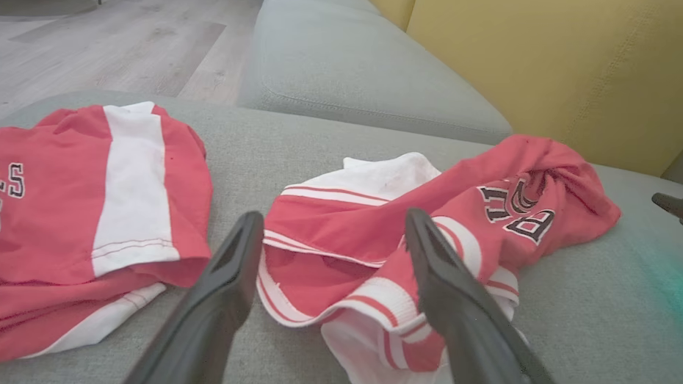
Q: distance from the red shorts @ [31, 218] to point [639, 102]?
A: Just about 866 mm.
Q: From this vantage point, how far off is point [428, 80]?
A: Estimated at 774 mm.
Q: Does the gap between the lens and the red shorts @ [31, 218] exceed 400 mm?
A: No
Q: What's the camera's distance to point [639, 102]?
A: Roughly 646 mm.
Q: 300 mm — is the crumpled red jersey @ [375, 233] closer than that to the camera?
A: Yes
Q: Of the two, point [109, 128] and point [460, 52], which one is farther back?
A: Point [460, 52] is the farther one.
Q: Let me check the distance from the crumpled red jersey @ [375, 233] to point [109, 128].
A: 219 mm
